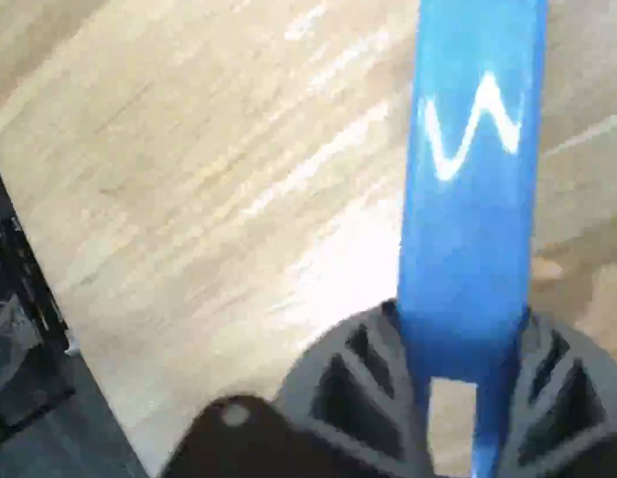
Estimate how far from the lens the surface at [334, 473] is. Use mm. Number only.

73

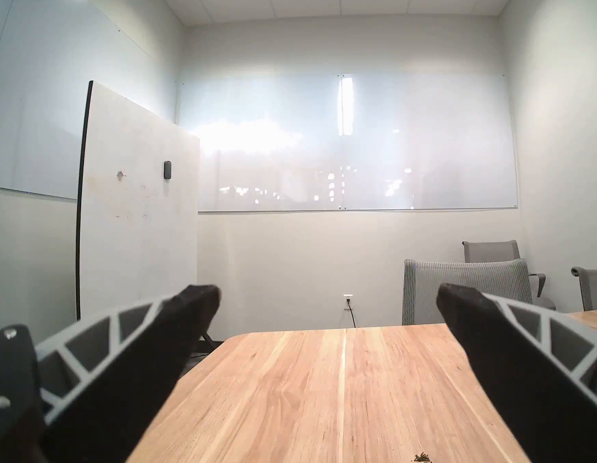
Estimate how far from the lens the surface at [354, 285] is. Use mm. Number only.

2687

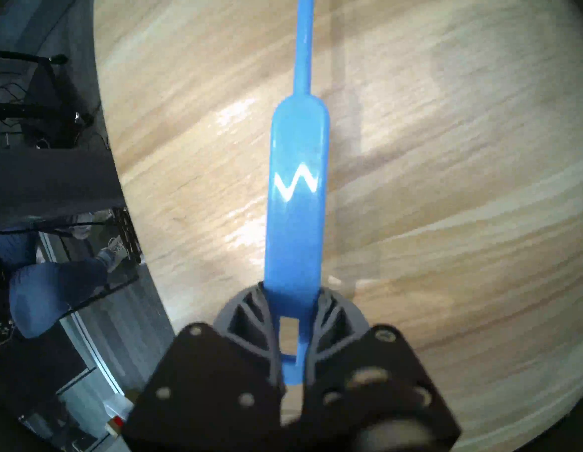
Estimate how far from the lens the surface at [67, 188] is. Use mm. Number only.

299

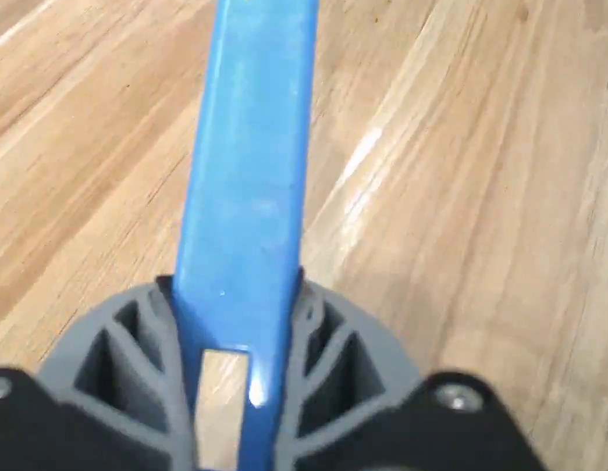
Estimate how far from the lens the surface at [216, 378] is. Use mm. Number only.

207

